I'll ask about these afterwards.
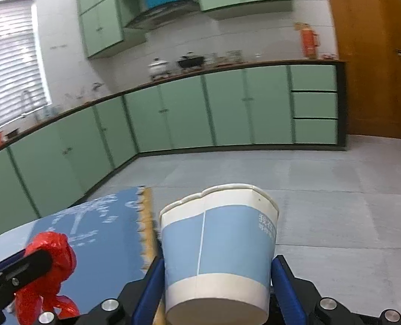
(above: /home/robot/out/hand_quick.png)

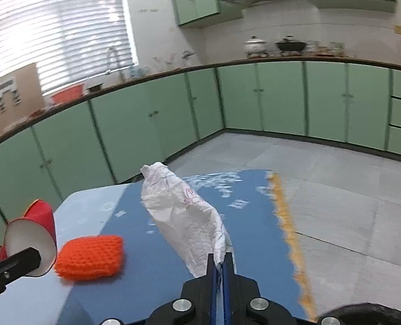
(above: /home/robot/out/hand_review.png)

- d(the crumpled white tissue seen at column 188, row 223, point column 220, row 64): 8 ft
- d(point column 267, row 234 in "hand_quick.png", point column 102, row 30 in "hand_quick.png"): 9 ft
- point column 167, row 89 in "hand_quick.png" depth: 7 ft
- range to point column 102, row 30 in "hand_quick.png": 7 ft
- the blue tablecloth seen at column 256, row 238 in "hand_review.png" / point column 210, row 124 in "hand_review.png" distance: 7 ft
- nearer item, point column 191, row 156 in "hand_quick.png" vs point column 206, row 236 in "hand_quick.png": point column 206, row 236 in "hand_quick.png"
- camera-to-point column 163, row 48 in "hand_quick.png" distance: 8 ft
